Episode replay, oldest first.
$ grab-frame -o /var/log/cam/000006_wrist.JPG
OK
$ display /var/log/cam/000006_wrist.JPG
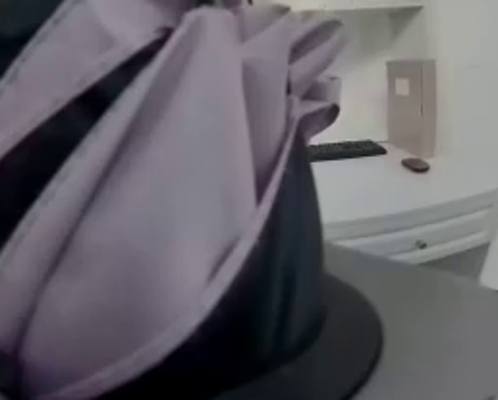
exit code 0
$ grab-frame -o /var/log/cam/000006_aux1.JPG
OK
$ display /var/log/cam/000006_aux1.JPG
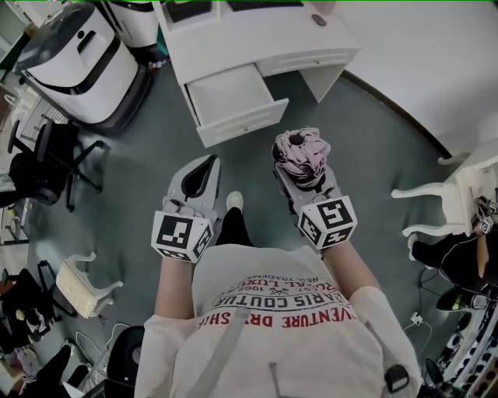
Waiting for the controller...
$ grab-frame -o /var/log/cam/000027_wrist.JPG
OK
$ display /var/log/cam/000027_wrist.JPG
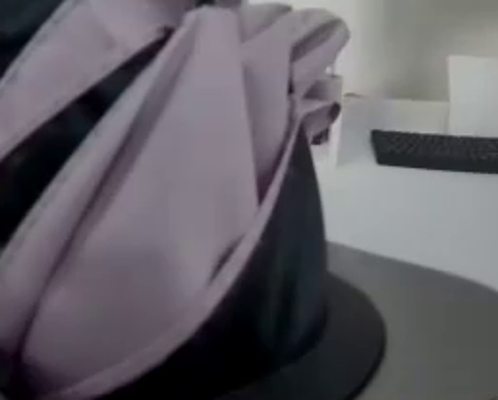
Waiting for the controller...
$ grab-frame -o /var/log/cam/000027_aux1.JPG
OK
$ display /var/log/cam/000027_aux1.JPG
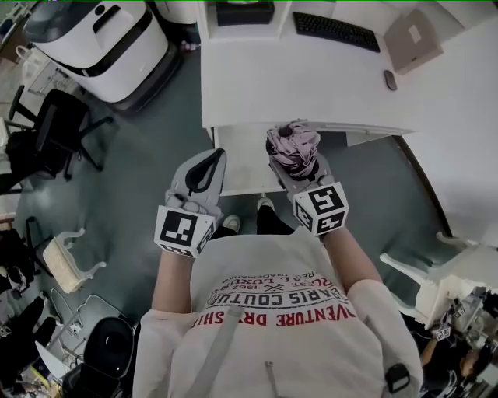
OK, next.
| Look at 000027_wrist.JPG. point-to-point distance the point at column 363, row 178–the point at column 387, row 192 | 2in |
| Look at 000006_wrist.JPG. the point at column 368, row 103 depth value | 48in |
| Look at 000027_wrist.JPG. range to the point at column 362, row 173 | 24in |
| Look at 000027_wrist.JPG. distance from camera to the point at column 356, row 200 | 21in |
